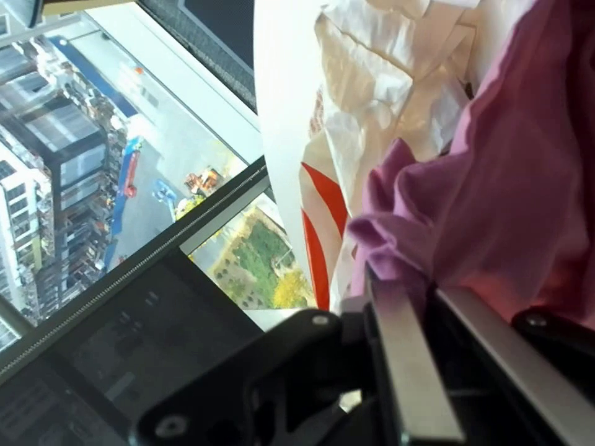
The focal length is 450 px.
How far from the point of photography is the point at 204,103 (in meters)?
1.590

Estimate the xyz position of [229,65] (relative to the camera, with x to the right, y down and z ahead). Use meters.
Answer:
(-0.215, -0.501, 1.462)

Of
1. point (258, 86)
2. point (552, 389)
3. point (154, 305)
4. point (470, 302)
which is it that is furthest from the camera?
point (154, 305)

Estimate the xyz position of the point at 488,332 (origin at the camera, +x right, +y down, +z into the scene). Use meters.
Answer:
(0.045, 0.026, 0.104)

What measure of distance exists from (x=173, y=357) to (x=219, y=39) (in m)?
0.954

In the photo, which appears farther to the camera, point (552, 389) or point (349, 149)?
point (349, 149)

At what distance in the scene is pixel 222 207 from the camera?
1.307 metres

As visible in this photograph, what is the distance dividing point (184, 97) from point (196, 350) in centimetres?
93.2

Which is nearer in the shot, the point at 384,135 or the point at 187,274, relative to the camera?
the point at 384,135

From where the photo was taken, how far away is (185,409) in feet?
0.276

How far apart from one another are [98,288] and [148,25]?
3.122 feet

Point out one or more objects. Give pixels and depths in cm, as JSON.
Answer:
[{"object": "shirt", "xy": [523, 204], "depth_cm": 16.3}]

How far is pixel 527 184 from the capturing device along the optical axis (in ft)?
0.538

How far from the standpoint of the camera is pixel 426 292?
5.40 inches

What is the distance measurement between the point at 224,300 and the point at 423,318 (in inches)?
43.09

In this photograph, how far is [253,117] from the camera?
58.94 inches

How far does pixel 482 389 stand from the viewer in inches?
3.77

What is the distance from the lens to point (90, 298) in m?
1.021
